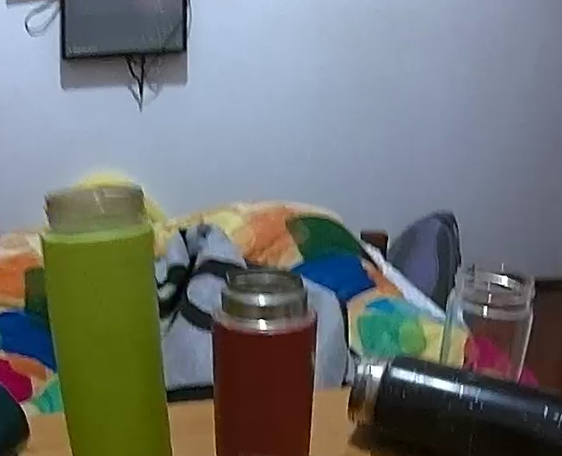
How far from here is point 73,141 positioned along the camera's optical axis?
168.1cm

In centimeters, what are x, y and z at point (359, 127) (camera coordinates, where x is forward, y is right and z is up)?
(194.2, 29.1, 38.0)

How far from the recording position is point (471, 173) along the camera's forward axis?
212.7cm

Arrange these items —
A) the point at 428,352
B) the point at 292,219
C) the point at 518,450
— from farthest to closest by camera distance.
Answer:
the point at 292,219 → the point at 428,352 → the point at 518,450

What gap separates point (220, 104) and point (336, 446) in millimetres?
1577

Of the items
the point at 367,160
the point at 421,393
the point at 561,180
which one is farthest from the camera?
the point at 561,180

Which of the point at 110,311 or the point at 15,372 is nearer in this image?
the point at 110,311

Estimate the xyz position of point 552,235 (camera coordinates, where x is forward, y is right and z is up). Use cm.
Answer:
(234.6, 131.6, 2.3)

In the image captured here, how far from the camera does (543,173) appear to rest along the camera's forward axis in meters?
2.234

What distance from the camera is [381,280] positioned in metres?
0.923

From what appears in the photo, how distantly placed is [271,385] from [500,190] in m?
2.156

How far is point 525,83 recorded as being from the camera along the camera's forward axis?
2093 mm

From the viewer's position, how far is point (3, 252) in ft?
2.879

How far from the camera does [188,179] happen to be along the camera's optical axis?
182.8 centimetres

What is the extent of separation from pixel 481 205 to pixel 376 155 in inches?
22.00

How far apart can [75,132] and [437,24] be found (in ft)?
4.579

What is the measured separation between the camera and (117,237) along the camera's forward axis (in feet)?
0.827

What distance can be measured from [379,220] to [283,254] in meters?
1.136

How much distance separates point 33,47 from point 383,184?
53.40 inches

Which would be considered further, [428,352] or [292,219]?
[292,219]

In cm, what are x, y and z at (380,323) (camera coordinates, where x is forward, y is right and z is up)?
(72.1, 14.0, -12.9)

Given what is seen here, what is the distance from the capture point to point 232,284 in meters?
0.289
